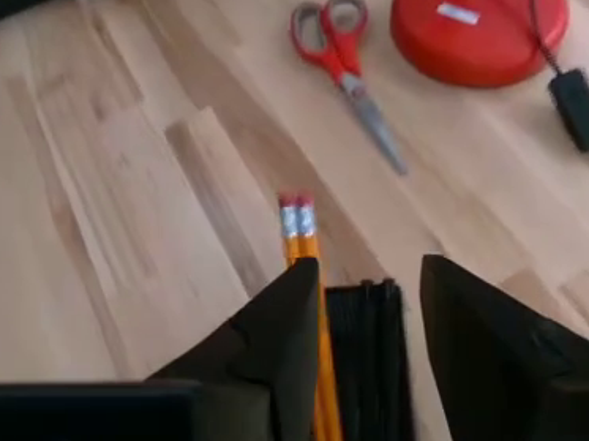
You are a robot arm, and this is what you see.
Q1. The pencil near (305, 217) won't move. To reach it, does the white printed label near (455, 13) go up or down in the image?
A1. Down.

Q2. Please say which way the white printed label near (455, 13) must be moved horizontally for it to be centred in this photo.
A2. Left.

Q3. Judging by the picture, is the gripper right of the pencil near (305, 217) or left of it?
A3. Right.

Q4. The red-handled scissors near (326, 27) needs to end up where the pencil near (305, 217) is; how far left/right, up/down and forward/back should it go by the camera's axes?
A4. 8mm left / 156mm down / 226mm back.

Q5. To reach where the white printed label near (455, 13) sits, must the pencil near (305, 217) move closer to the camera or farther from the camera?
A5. Farther.

